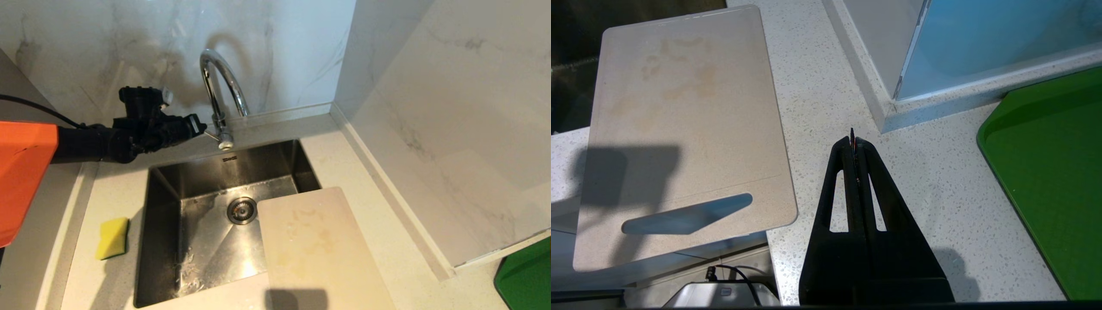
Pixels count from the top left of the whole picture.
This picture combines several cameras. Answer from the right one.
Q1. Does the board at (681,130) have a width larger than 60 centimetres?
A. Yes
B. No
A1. B

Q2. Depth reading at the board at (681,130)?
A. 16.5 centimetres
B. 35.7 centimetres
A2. B

